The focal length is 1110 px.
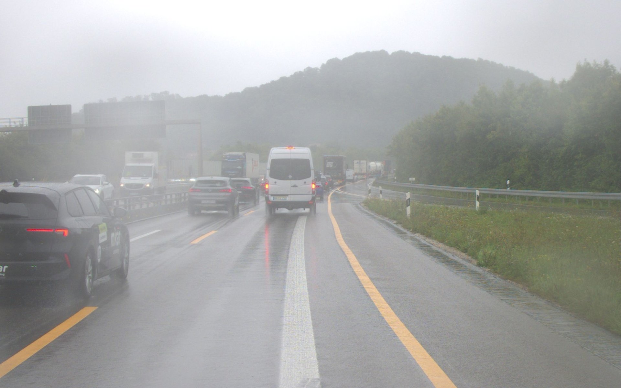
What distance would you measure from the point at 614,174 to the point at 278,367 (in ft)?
175

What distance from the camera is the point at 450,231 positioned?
27597 millimetres

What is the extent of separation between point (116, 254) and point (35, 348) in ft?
8.65

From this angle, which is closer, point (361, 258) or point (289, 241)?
point (361, 258)

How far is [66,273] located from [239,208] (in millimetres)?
30167

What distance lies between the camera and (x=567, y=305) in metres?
13.8

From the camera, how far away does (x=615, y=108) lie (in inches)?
2329

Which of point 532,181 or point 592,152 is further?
point 532,181

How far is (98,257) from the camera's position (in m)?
12.3

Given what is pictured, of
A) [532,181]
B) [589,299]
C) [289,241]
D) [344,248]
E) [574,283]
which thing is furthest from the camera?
[532,181]

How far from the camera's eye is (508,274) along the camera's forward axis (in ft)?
59.0

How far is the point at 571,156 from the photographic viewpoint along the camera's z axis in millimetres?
65834

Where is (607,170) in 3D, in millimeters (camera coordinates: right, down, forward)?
(16698, -1092, 61886)

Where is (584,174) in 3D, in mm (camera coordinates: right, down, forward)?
(15680, -901, 62965)

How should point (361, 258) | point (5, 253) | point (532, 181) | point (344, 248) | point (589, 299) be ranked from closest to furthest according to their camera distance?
point (5, 253)
point (589, 299)
point (361, 258)
point (344, 248)
point (532, 181)

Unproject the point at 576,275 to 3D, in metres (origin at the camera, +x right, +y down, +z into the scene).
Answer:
(3.77, 1.20, 15.59)

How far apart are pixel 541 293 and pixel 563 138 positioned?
54.9 m

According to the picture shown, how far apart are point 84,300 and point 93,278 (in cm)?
44

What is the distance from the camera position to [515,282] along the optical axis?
16.4m

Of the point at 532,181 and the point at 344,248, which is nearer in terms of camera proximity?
the point at 344,248

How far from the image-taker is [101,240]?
13791 millimetres

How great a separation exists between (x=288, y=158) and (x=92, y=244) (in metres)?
29.5

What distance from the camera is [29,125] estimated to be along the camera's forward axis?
481 inches
